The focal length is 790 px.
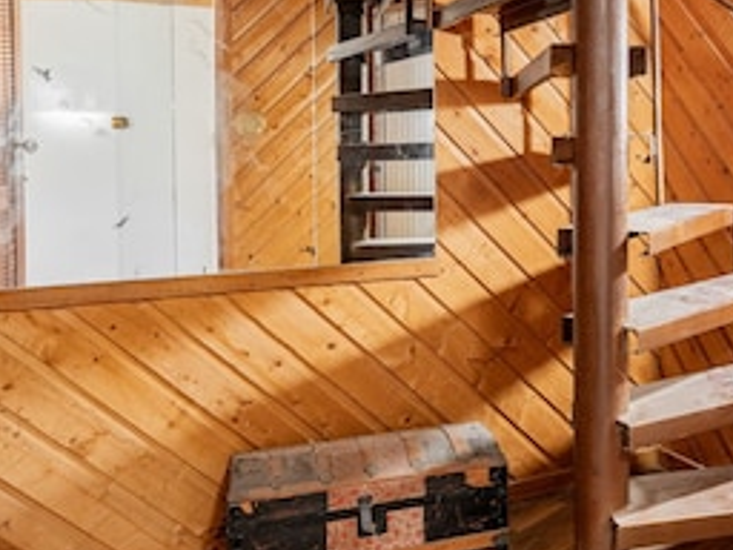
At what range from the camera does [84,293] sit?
2.59 m

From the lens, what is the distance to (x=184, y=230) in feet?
8.71

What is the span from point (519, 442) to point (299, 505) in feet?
3.15

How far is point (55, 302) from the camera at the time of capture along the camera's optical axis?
2574 mm

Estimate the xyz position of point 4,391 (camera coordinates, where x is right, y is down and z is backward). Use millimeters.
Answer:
(-947, 295, -2578)

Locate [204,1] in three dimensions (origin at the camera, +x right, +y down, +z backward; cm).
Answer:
(-48, -87, -259)

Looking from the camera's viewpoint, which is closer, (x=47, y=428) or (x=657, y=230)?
(x=657, y=230)

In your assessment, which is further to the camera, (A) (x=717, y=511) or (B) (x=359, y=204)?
(B) (x=359, y=204)

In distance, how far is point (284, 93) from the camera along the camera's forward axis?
2.68 m

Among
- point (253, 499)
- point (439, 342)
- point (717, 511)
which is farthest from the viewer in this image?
point (439, 342)

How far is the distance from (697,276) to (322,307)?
139cm

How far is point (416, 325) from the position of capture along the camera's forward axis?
2.87 metres

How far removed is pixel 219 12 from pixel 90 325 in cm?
101

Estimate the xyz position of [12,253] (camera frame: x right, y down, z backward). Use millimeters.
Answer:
(-937, -84, -2540)

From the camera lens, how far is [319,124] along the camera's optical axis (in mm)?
2720

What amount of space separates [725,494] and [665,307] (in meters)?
0.48

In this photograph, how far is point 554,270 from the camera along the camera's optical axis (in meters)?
2.98

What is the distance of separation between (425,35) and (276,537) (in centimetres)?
163

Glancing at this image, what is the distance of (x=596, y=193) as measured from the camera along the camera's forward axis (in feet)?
5.97

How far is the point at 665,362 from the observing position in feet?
10.2

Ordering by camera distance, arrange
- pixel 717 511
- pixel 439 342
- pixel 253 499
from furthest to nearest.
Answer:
pixel 439 342
pixel 253 499
pixel 717 511

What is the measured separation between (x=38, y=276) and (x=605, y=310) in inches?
64.0
